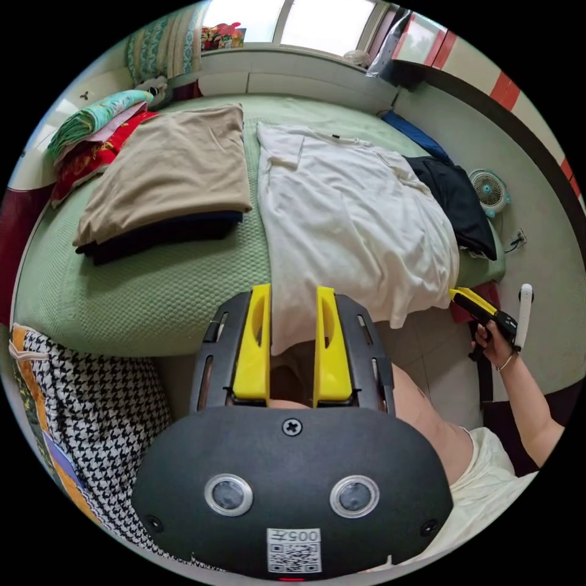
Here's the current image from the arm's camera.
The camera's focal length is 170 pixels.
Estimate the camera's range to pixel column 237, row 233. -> 26 cm
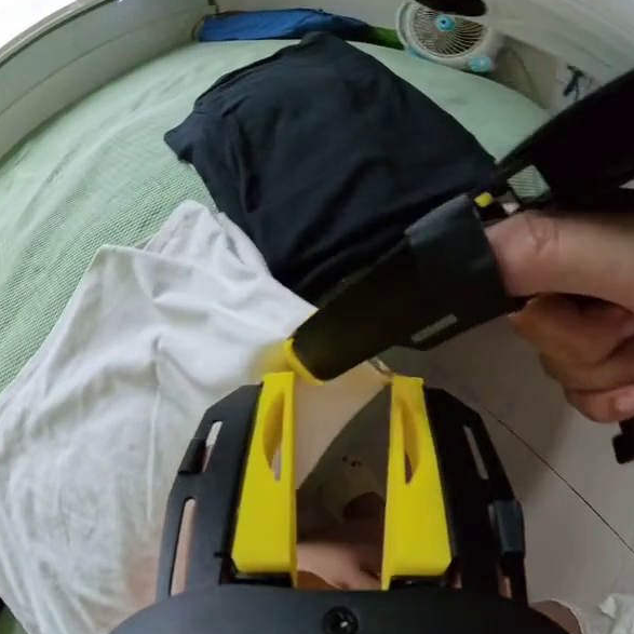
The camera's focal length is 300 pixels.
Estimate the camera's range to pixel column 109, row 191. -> 42 cm
